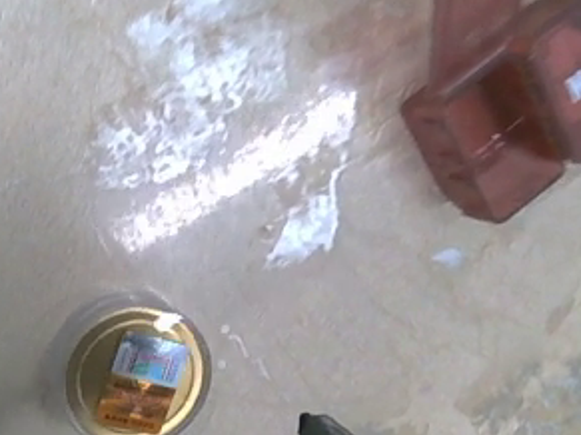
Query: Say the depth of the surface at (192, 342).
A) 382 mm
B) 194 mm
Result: B
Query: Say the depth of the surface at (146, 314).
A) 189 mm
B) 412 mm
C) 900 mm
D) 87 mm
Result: A
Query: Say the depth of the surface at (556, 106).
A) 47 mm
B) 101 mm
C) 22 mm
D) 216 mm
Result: D
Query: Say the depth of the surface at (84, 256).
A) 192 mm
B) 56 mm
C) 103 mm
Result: A
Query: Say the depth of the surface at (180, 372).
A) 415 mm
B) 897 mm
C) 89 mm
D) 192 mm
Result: D
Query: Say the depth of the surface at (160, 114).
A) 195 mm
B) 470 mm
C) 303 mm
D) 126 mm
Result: A
